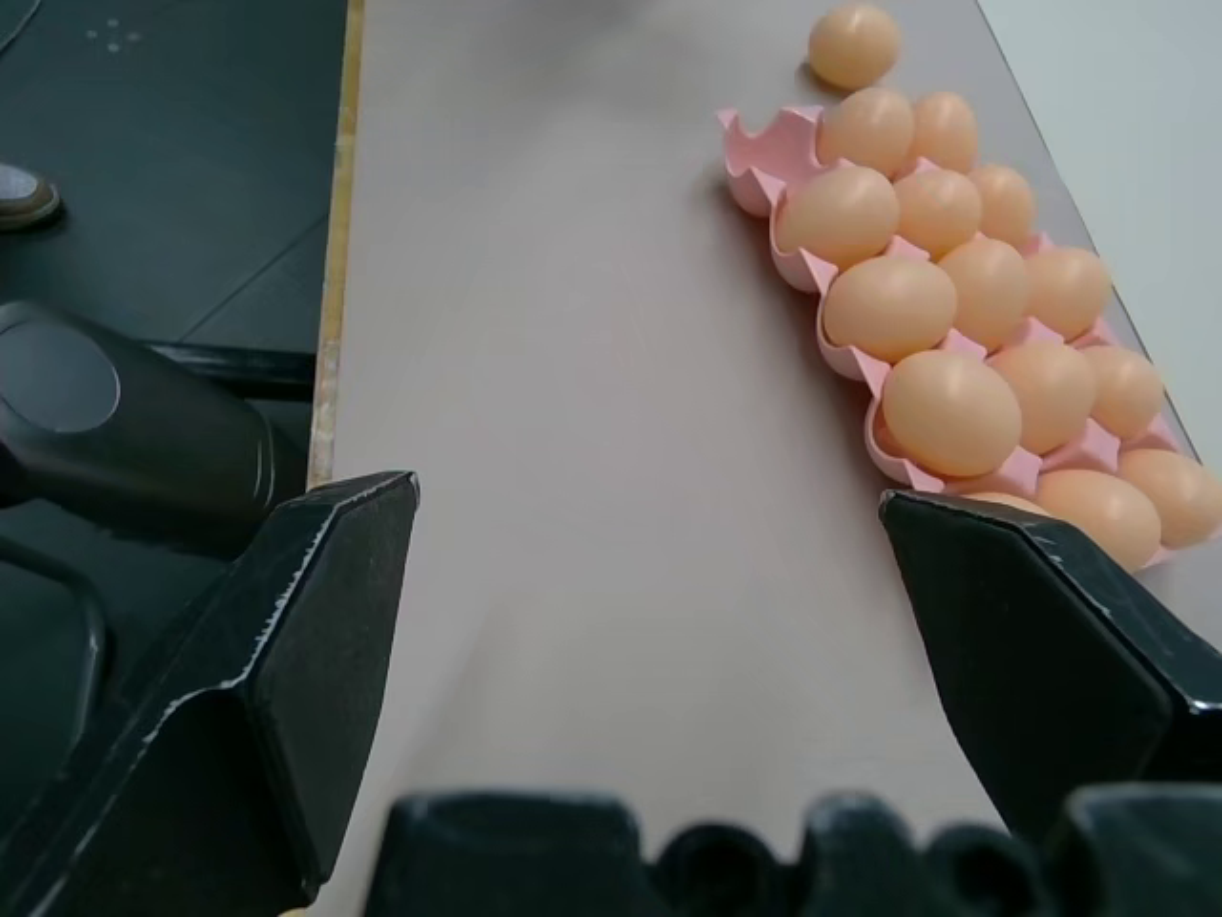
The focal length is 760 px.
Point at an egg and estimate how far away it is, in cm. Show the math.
Location: (951, 415)
Endpoints: (883, 414), (1020, 414)
Apparent size = 1020 - 883 = 137 px
Actual size ≈ 4.4 cm
Distance = focal length * actual size / apparent size = 760 * 4.4 / 137 = 24.4 cm
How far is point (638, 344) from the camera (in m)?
0.284
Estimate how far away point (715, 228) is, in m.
0.324
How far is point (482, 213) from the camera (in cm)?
29.8
